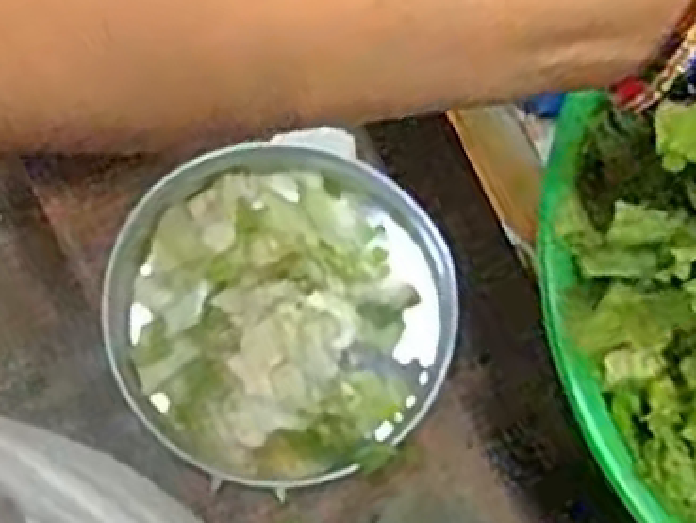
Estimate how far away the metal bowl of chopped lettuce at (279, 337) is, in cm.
82.8
